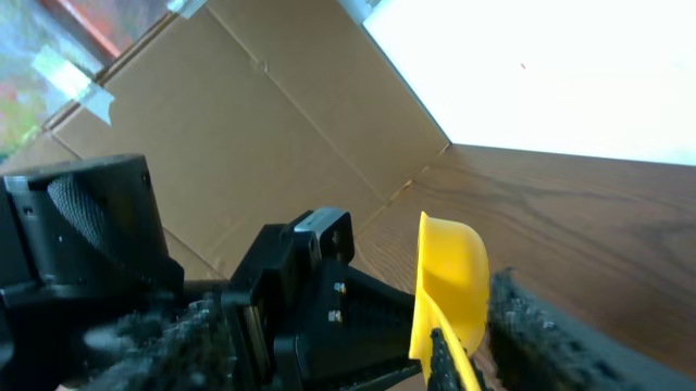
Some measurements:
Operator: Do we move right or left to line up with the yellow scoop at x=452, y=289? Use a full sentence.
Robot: Horizontally, the yellow scoop at x=452, y=289 is offset from the gripper to the right.
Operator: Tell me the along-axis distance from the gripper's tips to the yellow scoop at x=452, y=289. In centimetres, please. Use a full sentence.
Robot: Counting only the direction the gripper points, the yellow scoop at x=452, y=289 is ahead of the jaw tips by 3.4 cm.
